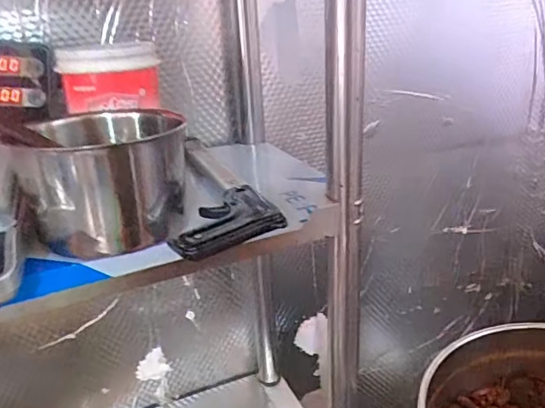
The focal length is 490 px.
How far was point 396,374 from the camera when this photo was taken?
1.127 metres

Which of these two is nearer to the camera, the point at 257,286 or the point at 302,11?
the point at 302,11

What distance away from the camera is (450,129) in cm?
97.1

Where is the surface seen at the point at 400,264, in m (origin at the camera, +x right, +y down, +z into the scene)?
(0.272, 0.129, 1.033)

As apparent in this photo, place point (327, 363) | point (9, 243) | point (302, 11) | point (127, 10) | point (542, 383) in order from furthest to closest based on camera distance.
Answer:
point (327, 363) > point (542, 383) > point (302, 11) > point (127, 10) > point (9, 243)

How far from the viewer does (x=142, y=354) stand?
823mm

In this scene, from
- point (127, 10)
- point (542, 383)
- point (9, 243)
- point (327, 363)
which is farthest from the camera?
point (327, 363)

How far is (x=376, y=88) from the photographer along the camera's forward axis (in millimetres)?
835

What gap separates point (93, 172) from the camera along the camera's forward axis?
1.298 ft

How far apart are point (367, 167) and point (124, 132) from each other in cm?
52.2

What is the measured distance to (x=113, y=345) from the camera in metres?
0.788

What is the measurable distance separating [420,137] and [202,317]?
1.740 ft

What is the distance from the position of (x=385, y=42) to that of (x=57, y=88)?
0.536 metres

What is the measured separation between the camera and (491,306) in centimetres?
118.0

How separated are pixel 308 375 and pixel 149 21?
29.08 inches

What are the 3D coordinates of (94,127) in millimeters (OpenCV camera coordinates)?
(-174, -75, 476)

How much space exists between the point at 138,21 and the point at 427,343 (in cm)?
93.3

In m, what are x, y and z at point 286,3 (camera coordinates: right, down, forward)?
(0.020, -0.293, 0.709)

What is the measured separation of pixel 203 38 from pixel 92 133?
27.4 centimetres

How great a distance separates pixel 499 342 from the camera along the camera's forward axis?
0.829 m

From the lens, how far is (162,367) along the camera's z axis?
0.849 metres

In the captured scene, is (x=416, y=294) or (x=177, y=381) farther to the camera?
(x=416, y=294)

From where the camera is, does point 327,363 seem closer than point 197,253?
No
